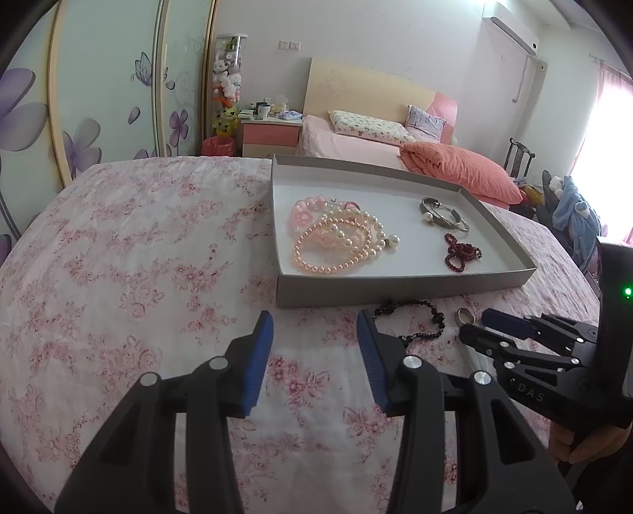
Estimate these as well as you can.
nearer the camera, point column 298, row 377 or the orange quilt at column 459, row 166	point column 298, row 377
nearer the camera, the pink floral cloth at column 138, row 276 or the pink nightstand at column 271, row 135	pink floral cloth
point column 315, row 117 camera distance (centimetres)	183.0
